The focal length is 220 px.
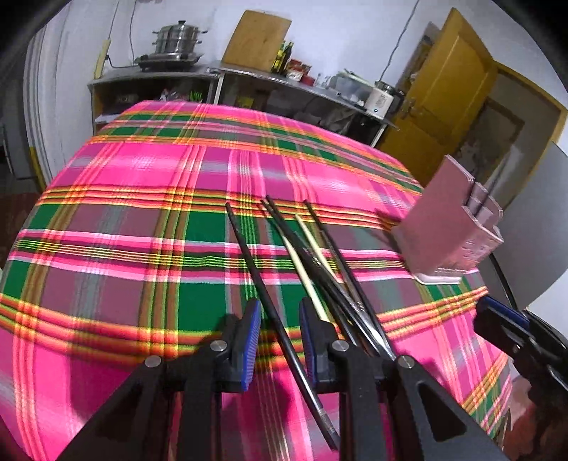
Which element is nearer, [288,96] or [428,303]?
[428,303]

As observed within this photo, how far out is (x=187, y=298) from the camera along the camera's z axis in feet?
0.470

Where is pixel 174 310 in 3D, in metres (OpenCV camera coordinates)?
(-0.074, 0.043, 0.135)

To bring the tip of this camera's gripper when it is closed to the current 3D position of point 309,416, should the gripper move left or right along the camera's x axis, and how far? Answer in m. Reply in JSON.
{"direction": "right", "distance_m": 0.019}

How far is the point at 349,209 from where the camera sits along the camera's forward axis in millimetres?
277

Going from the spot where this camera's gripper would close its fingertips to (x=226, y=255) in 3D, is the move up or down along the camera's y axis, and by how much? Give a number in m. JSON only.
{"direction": "up", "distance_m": 0.028}

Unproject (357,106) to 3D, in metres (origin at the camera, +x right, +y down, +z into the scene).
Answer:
(0.452, -0.844, 1.042)

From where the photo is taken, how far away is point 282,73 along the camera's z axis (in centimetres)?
110.0

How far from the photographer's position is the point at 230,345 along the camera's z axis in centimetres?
8.0

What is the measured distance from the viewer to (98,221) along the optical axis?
14.8 centimetres

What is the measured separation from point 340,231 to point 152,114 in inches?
16.06

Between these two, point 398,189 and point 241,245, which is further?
point 398,189

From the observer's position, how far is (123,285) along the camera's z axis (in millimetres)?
129

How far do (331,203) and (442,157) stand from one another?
2013 mm

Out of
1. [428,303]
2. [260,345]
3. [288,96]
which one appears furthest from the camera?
[288,96]

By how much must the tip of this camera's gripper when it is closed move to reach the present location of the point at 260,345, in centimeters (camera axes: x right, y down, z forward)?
(-1.4, 3.3, 1.0)

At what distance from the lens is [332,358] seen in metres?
0.073

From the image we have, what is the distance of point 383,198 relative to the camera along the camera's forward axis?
1.125 ft

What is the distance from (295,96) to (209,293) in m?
1.513

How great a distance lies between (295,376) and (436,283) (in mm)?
243

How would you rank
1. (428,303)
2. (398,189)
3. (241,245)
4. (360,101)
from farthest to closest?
(360,101)
(398,189)
(428,303)
(241,245)

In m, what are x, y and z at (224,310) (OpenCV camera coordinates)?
(-0.041, 0.045, 0.148)

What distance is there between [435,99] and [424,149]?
470mm

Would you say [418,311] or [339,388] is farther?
[418,311]

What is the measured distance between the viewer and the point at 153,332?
0.120 m

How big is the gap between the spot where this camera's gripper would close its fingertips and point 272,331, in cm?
3.2

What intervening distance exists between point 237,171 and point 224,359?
0.230 m
